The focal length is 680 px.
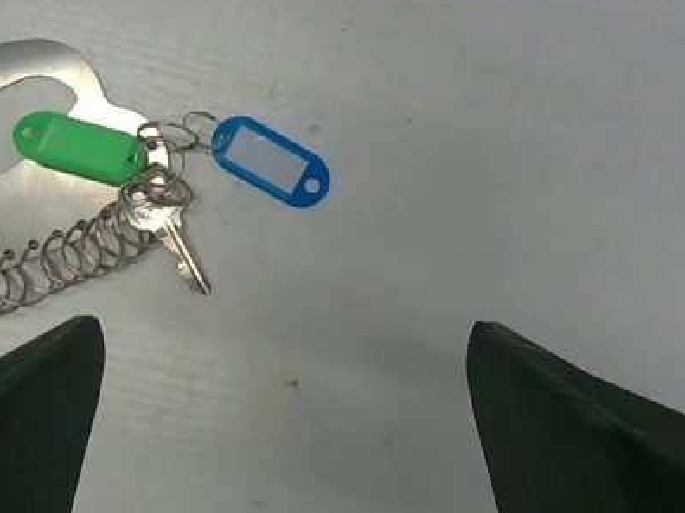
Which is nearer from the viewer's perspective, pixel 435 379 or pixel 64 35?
pixel 64 35

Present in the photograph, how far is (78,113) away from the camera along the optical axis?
0.253 meters

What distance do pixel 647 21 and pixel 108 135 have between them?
8.57 inches

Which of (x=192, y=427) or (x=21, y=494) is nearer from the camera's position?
(x=21, y=494)

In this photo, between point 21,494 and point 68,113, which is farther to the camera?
point 68,113

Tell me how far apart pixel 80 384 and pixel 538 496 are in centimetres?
8.7

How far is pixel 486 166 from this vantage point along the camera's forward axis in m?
0.275

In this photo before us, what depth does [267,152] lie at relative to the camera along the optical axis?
0.864 ft

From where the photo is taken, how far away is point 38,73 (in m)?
0.250

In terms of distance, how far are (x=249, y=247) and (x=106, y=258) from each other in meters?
0.056

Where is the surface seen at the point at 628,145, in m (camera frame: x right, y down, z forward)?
(0.115, -0.045, 0.282)

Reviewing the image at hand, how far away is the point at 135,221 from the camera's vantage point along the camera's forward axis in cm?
25.9

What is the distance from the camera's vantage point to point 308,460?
0.275 m

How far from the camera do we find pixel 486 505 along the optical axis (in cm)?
28.6

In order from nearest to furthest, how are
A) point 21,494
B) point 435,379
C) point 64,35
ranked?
point 21,494 → point 64,35 → point 435,379

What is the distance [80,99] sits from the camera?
0.830ft

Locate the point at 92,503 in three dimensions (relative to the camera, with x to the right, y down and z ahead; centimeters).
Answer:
(-10.0, 9.9, 26.5)

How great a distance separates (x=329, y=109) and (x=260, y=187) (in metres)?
0.041

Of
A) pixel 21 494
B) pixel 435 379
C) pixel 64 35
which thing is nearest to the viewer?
pixel 21 494

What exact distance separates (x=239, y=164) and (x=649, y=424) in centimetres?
19.8

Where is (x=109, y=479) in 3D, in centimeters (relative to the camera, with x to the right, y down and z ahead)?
(-9.3, 8.9, 26.5)

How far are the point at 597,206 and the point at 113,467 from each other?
22.1 cm

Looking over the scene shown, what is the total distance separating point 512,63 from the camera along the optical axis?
0.896 ft
